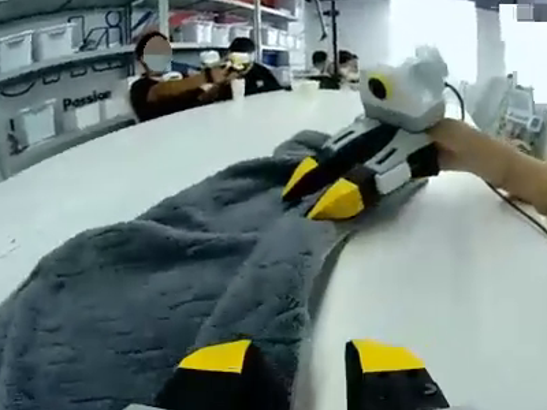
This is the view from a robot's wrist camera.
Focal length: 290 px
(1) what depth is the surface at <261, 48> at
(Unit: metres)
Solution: Around 3.450 m.
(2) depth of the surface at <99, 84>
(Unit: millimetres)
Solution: Around 2251 mm.
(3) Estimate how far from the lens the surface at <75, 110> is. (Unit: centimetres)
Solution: Around 171.5 cm.
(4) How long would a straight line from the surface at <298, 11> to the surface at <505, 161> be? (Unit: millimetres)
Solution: Around 5378 mm.
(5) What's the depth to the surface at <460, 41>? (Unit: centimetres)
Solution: Around 399.3 cm.
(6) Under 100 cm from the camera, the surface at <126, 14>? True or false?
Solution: False.
